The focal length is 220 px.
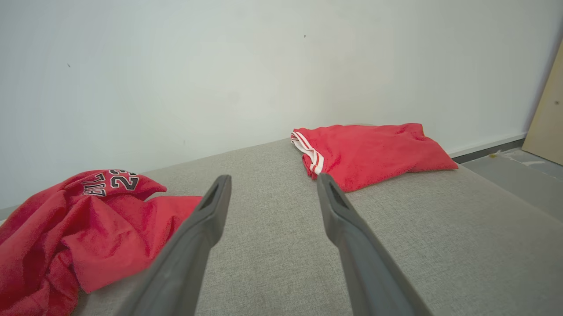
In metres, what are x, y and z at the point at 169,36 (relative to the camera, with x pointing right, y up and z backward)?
(-0.254, 0.312, -0.481)

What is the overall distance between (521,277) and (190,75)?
0.640 m

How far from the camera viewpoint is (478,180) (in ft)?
0.889

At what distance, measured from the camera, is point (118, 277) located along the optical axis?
196 mm

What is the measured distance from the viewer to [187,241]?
0.238 ft

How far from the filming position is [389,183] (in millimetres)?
285

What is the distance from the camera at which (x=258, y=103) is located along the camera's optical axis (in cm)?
58.0

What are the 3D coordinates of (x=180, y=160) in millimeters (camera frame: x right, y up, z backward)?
(-288, 39, -611)

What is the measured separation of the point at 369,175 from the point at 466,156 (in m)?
0.733

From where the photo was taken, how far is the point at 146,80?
512mm

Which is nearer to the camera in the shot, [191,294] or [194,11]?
[191,294]

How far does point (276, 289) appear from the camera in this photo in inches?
7.40

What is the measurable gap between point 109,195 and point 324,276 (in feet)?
0.837

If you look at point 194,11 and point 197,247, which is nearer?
point 197,247

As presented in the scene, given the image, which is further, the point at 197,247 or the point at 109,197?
the point at 109,197

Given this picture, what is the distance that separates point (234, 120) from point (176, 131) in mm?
156

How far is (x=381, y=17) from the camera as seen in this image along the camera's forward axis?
538 millimetres

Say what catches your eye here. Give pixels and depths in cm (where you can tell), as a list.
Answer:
- grey floor (506, 175): 69.8 cm
- tan panel (547, 118)
- dark skirting strip (484, 151): 76.9 cm
